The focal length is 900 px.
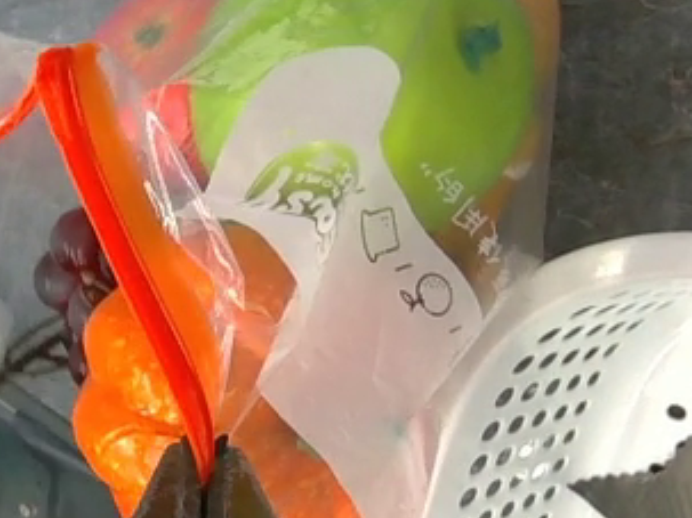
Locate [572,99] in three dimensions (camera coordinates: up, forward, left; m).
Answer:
(0.052, 0.310, -0.073)

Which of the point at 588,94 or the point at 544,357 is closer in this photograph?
the point at 544,357

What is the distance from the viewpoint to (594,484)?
0.312 m

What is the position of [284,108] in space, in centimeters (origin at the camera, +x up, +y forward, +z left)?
(3.5, 21.2, 1.5)

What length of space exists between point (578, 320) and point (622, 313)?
0.089 feet

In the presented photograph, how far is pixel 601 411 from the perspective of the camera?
0.306 meters

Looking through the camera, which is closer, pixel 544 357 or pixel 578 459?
pixel 544 357

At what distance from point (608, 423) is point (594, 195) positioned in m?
0.076

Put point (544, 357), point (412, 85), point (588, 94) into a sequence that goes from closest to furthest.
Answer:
point (412, 85) → point (544, 357) → point (588, 94)

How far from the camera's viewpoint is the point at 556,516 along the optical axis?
12.45 inches

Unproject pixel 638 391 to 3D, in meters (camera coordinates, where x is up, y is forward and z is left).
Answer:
(-0.043, 0.302, -0.094)

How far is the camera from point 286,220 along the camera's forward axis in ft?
0.655

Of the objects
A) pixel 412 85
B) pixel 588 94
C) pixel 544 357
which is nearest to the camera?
pixel 412 85

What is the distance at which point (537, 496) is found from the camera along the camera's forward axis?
12.06 inches

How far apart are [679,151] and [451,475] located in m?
0.123

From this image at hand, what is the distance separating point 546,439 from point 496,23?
13.3 cm

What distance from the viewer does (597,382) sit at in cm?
29.9

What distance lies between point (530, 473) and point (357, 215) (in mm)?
133

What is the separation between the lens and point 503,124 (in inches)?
9.64

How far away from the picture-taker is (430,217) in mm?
221

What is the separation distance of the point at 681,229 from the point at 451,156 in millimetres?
104

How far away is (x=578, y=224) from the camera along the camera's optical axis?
1.029 ft
